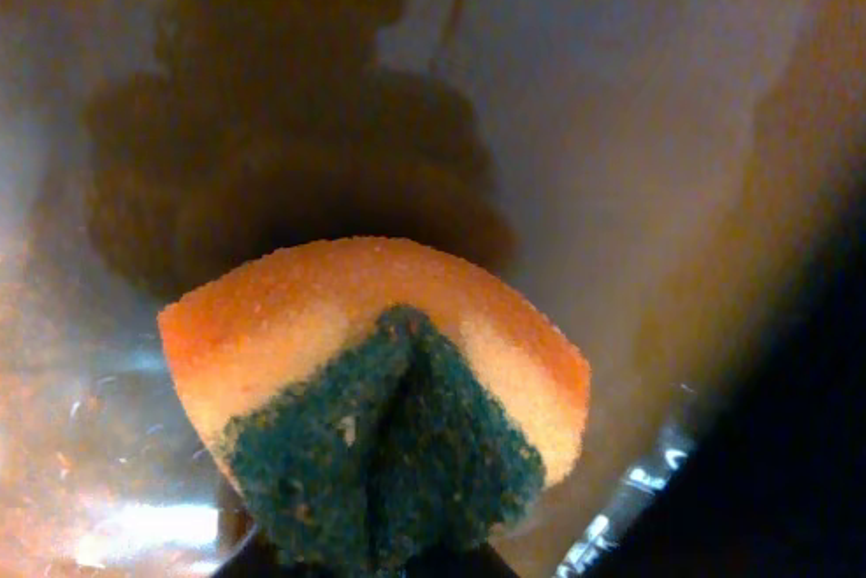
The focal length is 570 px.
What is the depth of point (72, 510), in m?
0.11
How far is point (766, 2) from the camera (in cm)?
7.9
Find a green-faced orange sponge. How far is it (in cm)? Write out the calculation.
Location: (382, 382)
Opposite edges: (298, 246), (481, 542)
Size in the image = √((481 − 298)² + (542 − 246)²) = 348 px
Actual size ≈ 4.0 cm
Distance = focal length × actual size ÷ size in the image = 570 × 4.0 ÷ 348 = 6.6 cm
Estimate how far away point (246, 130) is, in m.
0.08
